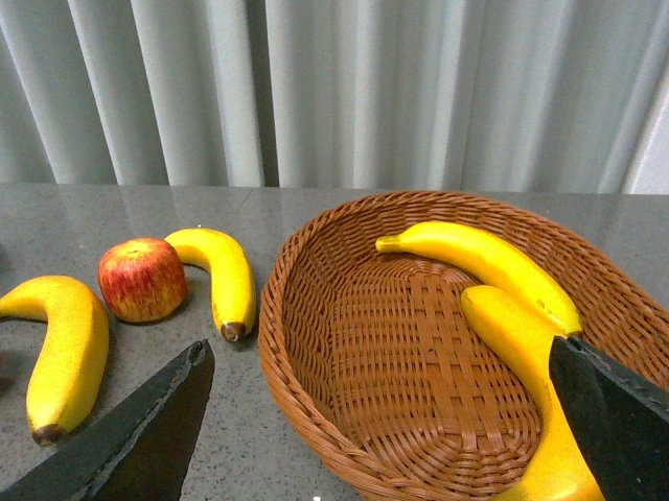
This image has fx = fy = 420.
> Point [626, 470] and point [481, 230]: which one is nearer to the camera?
A) point [481, 230]
B) point [626, 470]
B
> How far into the scene is point [231, 115], counting from the camera?
A) 24.0 inches
B) 47.6 inches
A
> Which one is deeper in the image, point [33, 24] or point [160, 356]?
A) point [33, 24]
B) point [160, 356]
A
> Is point [382, 71] nearer the camera than point [550, 422] is?
A) Yes
B) No
B
> In the actual world, point [160, 356] is how far from point [231, 115]?
A) 5.3 inches
B) 16.0 inches
C) 27.7 inches
D) 9.2 inches
B
> How far is it from point [33, 24] over to point [626, 470]?
A) 258.3 inches
B) 60.6 inches
C) 29.3 inches
D) 125.1 inches
C
> How far are point [550, 422] and point [382, 71] from each other?
A) 19.0 inches
B) 11.2 inches
A
